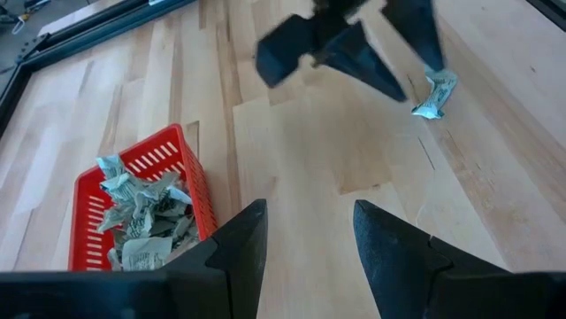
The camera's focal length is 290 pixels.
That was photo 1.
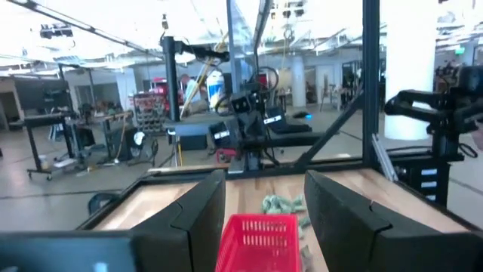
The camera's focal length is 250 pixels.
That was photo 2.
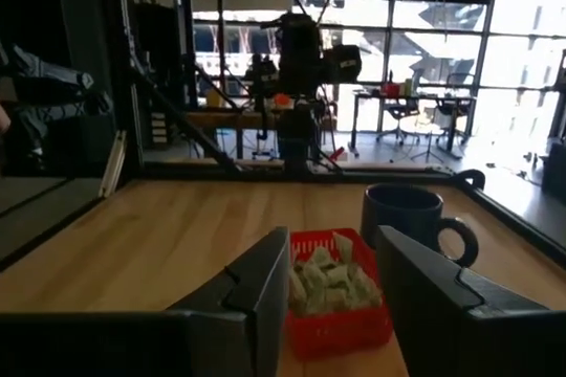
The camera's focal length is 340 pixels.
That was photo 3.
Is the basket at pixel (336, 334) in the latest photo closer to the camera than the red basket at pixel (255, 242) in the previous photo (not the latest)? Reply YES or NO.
YES
